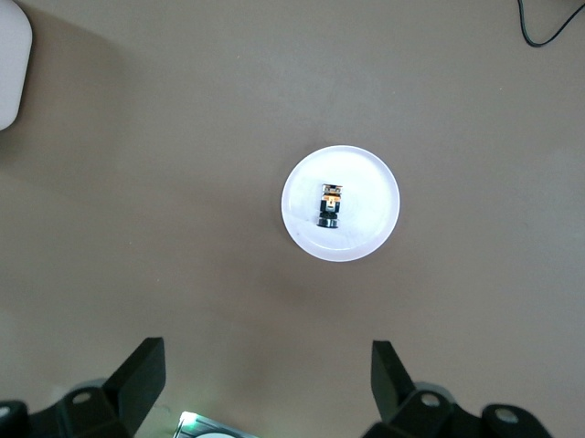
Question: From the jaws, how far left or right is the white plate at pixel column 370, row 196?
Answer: 136 mm to the right, roughly.

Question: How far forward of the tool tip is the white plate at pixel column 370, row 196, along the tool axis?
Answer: The white plate at pixel column 370, row 196: 412 mm.

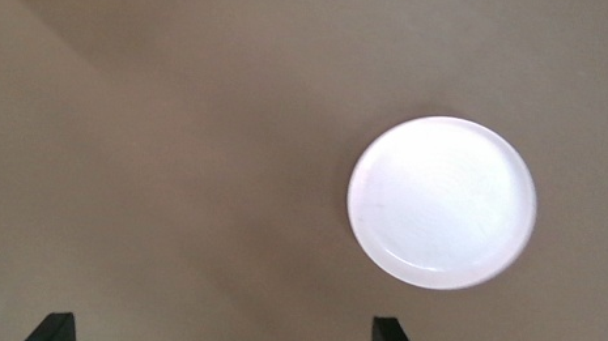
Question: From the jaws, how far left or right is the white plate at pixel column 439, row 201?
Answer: 205 mm to the right, roughly.

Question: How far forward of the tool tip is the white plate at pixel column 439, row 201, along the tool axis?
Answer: The white plate at pixel column 439, row 201: 373 mm.

